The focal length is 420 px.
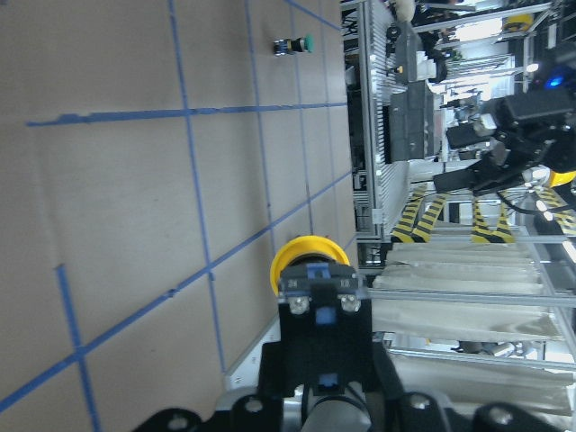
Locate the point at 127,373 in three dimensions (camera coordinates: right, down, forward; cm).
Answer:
(-19.8, 18.6, 49.6)

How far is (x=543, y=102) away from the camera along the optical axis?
14.79 inches

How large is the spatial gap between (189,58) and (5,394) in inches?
18.54

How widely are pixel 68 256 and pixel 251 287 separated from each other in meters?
0.416

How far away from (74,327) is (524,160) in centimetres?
48.4

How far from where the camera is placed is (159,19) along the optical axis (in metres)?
0.556

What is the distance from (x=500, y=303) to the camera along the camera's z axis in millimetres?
1556

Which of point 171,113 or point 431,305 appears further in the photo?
point 431,305

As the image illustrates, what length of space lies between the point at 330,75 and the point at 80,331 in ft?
3.488

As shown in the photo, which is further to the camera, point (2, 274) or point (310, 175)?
point (310, 175)

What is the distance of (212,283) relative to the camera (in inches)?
26.56

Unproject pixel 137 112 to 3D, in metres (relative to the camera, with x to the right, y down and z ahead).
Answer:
(-0.194, -0.126, 0.516)

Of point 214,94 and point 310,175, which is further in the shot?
point 310,175

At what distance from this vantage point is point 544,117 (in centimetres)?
37.5

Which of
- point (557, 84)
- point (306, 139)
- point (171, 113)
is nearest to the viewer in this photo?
point (557, 84)

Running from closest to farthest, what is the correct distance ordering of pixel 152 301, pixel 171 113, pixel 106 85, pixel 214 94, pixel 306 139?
pixel 106 85 → pixel 152 301 → pixel 171 113 → pixel 214 94 → pixel 306 139

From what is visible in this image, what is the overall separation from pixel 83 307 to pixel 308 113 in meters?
0.791

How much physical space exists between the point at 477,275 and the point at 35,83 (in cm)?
185.2

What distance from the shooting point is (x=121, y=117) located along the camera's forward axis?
493 mm

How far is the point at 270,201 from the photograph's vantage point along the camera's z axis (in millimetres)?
881

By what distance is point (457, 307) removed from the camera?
164.1 centimetres

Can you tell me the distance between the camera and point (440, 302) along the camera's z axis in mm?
1663

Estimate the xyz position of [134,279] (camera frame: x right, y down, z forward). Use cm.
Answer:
(-19.4, 7.7, 51.0)
